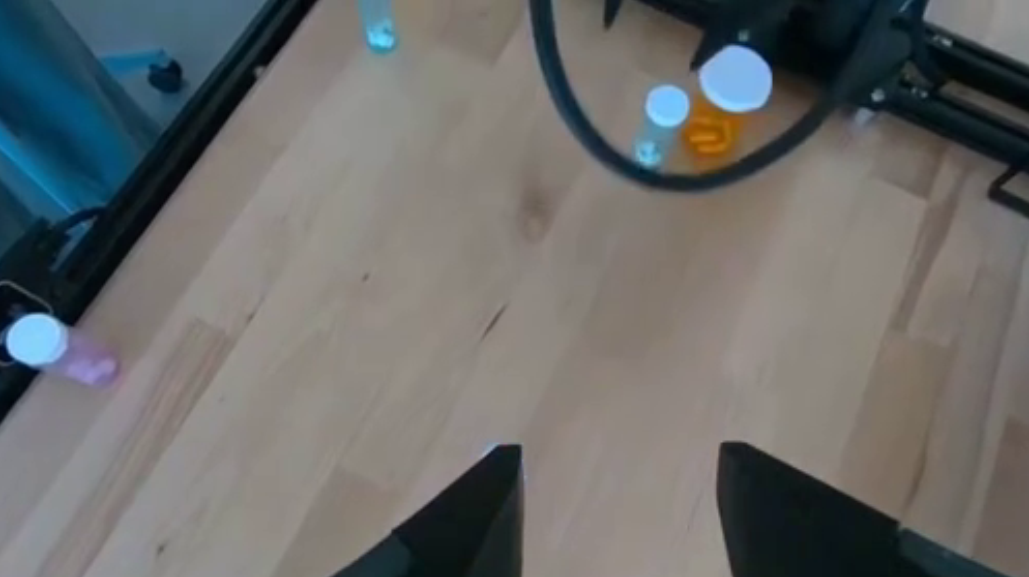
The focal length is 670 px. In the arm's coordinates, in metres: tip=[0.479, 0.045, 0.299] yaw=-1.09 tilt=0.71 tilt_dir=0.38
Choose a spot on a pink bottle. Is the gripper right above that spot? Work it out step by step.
Pink bottle: at (48, 346)
Going straight down, the gripper lands at: (532, 570)
Offset right in the picture ~ -0.262 m
Offset up in the picture ~ 0.107 m
Picture right, in the arm's axes = (cos(yaw), sin(yaw)) = (cos(-1.09), sin(-1.09)) = (0.462, -0.887)
Picture up, in the arm's axes = (-sin(yaw), cos(yaw)) = (0.887, 0.462)
Move = offset right * picture right + offset up * picture up = -0.262 * (0.462, -0.887) + 0.107 * (0.887, 0.462) = (-0.026, 0.282) m
Target = tip + move = (0.479, 0.045) + (-0.026, 0.282) = (0.453, 0.327) m
Distance to move = sqrt((-0.026)**2 + 0.282**2) = 0.283 m
Lined up (within 0.02 m)? 0.283 >= 0.02, so no
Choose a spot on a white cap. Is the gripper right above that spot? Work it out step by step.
White cap: at (733, 71)
Going straight down, the gripper lands at: (532, 570)
Offset right in the picture ~ 0.120 m
Offset up in the picture ~ 0.302 m
Picture right, in the arm's axes = (cos(yaw), sin(yaw)) = (cos(-1.09), sin(-1.09)) = (0.462, -0.887)
Picture up, in the arm's axes = (-sin(yaw), cos(yaw)) = (0.887, 0.462)
Move = offset right * picture right + offset up * picture up = 0.120 * (0.462, -0.887) + 0.302 * (0.887, 0.462) = (0.323, 0.033) m
Target = tip + move = (0.479, 0.045) + (0.323, 0.033) = (0.802, 0.078) m
Distance to move = sqrt(0.323**2 + 0.033**2) = 0.325 m
Lined up (within 0.02 m)? 0.325 >= 0.02, so no
